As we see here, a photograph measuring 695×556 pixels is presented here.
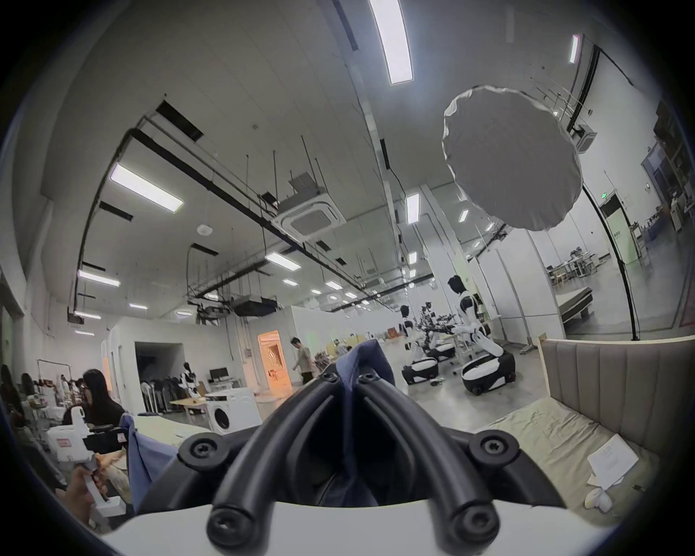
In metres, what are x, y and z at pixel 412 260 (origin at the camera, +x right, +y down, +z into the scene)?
(2.602, -0.715, 7.862)

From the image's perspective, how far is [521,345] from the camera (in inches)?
107.61

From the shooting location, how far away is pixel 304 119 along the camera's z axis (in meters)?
3.357

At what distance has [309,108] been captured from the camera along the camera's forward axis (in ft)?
10.260

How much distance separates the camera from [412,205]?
415.9cm

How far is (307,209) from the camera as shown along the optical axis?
3138 millimetres

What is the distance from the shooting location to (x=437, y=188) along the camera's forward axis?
6.821 meters

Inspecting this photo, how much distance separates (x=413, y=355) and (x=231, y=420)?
11.095ft

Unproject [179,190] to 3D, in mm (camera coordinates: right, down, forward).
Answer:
(-4073, -2127, 3615)

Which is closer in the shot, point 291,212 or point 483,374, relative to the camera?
point 483,374

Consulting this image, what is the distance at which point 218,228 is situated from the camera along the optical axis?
17.979ft

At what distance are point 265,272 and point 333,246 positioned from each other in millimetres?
3473

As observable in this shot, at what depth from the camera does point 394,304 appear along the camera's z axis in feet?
29.145

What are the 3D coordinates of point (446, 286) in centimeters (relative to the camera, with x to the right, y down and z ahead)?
(303.6, 26.7, 584.9)

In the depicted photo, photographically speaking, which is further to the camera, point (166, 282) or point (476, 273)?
point (166, 282)

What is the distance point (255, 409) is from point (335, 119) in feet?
18.479

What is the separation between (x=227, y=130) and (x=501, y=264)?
564.3 centimetres

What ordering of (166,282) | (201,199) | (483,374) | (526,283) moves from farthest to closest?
(166,282) → (201,199) → (526,283) → (483,374)

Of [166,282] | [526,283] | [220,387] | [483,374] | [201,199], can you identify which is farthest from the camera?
[166,282]

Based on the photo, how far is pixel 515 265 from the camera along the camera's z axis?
7.801 feet

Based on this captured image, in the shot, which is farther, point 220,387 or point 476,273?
point 220,387

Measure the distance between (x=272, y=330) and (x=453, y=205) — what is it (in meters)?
8.970

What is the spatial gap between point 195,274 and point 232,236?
10.315 ft
